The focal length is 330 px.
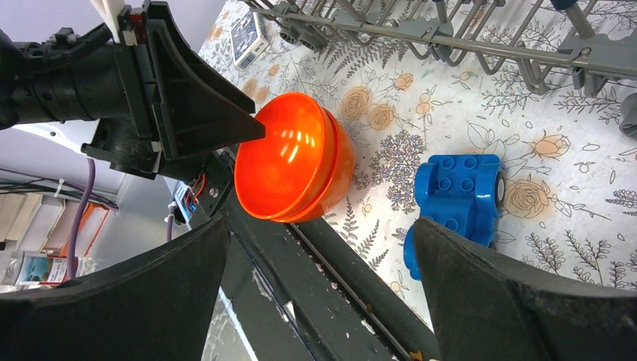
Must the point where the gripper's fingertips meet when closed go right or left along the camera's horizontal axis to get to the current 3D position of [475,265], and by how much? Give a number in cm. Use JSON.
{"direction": "right", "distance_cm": 4.3}

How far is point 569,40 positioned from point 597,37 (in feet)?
0.034

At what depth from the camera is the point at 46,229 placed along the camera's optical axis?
0.690 metres

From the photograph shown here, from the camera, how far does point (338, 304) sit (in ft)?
0.954

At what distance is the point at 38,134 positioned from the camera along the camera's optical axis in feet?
1.239

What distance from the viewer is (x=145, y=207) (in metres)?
0.633

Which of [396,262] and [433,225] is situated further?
[396,262]

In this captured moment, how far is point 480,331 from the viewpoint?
0.086 metres

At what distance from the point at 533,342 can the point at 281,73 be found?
43.7 cm

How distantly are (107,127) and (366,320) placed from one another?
1.233 feet

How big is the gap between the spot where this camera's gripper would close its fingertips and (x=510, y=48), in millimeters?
135

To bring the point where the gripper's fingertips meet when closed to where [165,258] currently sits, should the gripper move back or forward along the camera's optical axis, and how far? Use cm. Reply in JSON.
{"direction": "back", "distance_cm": 5.5}

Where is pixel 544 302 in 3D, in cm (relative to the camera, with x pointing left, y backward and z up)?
(-4.2, -6.1, -2.2)

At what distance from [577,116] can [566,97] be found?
0.017 meters

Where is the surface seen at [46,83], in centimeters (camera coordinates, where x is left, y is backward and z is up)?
(19.7, -22.9, 7.2)

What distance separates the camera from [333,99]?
367mm

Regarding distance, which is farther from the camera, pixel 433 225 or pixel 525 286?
pixel 433 225

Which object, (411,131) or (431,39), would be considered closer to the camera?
(431,39)

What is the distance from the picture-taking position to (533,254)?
208 millimetres

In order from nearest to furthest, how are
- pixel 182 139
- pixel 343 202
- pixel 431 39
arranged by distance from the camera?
pixel 431 39, pixel 182 139, pixel 343 202

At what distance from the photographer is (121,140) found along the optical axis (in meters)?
0.399

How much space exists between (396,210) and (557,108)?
136mm

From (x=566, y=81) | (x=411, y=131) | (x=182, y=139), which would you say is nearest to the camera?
(x=566, y=81)

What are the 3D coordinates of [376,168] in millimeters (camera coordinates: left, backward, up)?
(-52, -305, 15)

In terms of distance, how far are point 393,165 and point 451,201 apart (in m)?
0.083

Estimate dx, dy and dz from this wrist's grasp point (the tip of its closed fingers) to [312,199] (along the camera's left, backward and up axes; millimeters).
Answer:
(7, -112, 6)

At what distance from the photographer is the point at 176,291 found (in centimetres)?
9.6
